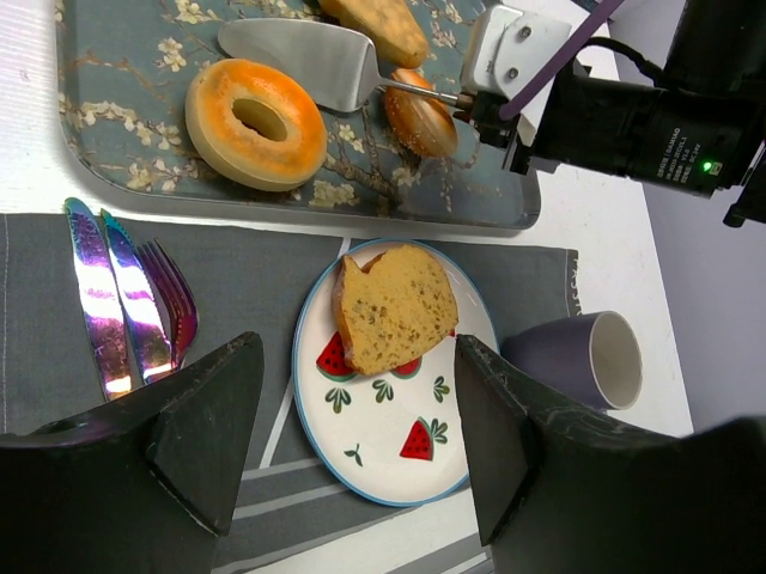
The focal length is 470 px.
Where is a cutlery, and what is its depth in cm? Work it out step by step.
Pixel: (330, 59)
Edges: (323, 106), (363, 34)
Size in the image = √((363 − 323)² + (106 − 34)²) = 82 px
True size ≈ 5.9 cm
Distance = focal length × true size / size in the image = 470 × 5.9 / 82 = 33.8 cm
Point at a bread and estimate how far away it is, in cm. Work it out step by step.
Pixel: (395, 307)
Edges: (382, 254), (408, 361)
Size in the image = √((408 − 382)² + (361 − 254)²) = 110 px
True size ≈ 8.2 cm
Distance = focal length × true size / size in the image = 470 × 8.2 / 110 = 35.0 cm
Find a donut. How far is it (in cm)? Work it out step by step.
Pixel: (254, 124)
Edges: (188, 92), (324, 159)
Size in the image = √((324 − 188)² + (159 − 92)²) = 152 px
True size ≈ 9.6 cm
Distance = focal length × true size / size in the image = 470 × 9.6 / 152 = 29.7 cm
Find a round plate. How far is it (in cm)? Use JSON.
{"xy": [384, 431], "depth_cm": 35.7}
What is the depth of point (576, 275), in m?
0.537
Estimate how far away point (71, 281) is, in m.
0.260
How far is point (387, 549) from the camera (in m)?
0.352
